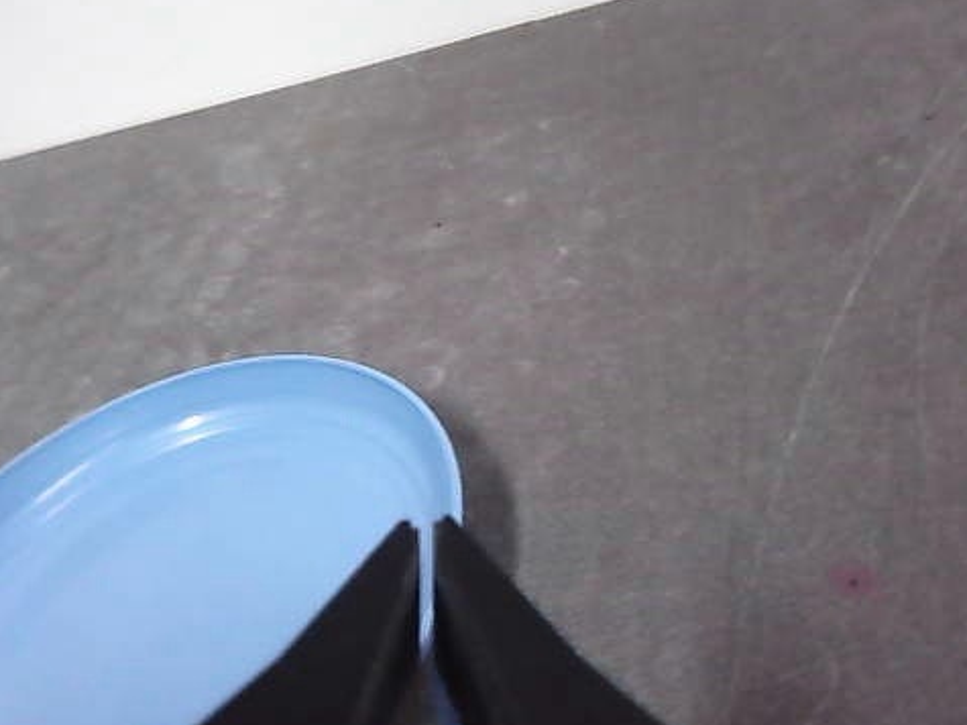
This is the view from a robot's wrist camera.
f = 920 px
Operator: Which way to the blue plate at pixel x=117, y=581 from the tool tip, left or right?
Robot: Left
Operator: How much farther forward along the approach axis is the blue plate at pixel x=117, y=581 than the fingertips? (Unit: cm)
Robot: 16 cm
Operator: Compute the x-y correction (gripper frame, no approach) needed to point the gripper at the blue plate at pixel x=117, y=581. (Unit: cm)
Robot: Left by 10 cm / down by 12 cm
